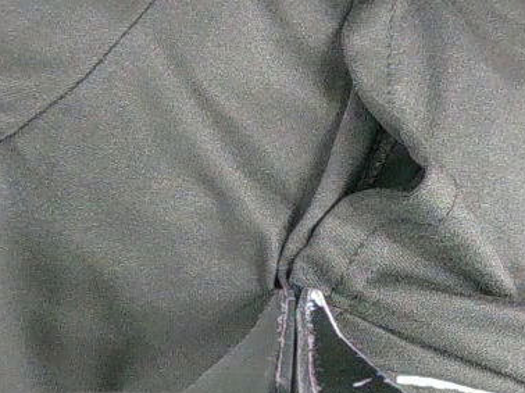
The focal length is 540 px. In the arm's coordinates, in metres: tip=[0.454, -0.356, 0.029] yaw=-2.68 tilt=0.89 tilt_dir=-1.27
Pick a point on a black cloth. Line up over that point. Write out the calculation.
Black cloth: at (182, 81)
Spot straight below the gripper: (296, 304)
Offset right in the image ≈ -0.031 m
Offset up in the image ≈ 0.059 m
Image right, in the arm's axes = (cos(yaw), sin(yaw)) = (cos(-2.68), sin(-2.68)) = (-0.895, -0.445)
Image up, in the arm's axes = (-sin(yaw), cos(yaw)) = (0.445, -0.895)
Move = offset right · image right + offset up · image up = -0.031 · (-0.895, -0.445) + 0.059 · (0.445, -0.895) = (0.054, -0.039) m
New position = tip + move = (0.454, -0.356) + (0.054, -0.039) = (0.508, -0.395) m
Length of the move = √(0.054² + (-0.039)²) = 0.067 m
Lined up to begin with (within 0.02 m)? 0.067 ≥ 0.02, so no
